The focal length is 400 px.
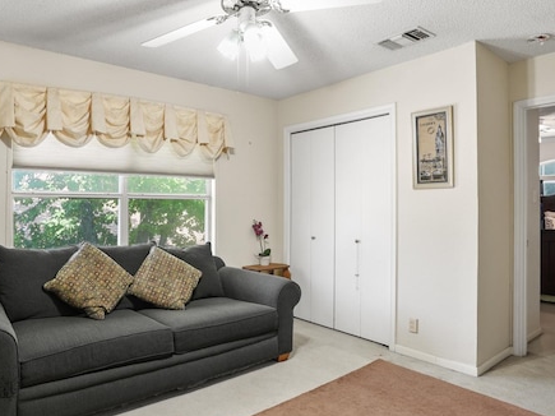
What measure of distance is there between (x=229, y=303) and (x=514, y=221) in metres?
2.47

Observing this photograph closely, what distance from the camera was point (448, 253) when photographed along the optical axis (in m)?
3.31

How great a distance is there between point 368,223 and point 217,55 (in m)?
2.02

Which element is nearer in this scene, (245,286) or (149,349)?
(149,349)

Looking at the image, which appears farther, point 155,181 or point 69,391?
point 155,181

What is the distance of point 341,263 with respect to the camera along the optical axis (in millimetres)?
4113

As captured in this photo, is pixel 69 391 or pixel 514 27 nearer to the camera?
pixel 69 391

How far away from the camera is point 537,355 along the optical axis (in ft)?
11.9

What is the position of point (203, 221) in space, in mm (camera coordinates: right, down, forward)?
(-778, 139, 4102)

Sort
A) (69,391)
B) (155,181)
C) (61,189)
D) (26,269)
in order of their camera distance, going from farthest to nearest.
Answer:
1. (155,181)
2. (61,189)
3. (26,269)
4. (69,391)

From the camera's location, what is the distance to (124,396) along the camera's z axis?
2.27 m

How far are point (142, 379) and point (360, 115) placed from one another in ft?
9.60

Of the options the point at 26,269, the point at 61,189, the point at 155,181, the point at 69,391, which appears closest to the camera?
the point at 69,391

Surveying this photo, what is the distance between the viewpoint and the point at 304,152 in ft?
14.6

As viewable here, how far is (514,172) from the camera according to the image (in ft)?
11.9

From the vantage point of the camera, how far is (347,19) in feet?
8.90

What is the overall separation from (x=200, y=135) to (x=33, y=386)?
2.58 metres

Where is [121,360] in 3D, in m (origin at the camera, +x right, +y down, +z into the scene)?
(-0.91, 0.89, 2.25)

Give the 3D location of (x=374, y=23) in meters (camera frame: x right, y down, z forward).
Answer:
(0.63, -1.23, 2.79)

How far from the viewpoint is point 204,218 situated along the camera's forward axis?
4111 millimetres

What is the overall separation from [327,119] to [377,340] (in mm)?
2176

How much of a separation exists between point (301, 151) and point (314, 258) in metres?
1.17

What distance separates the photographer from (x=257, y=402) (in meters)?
2.53
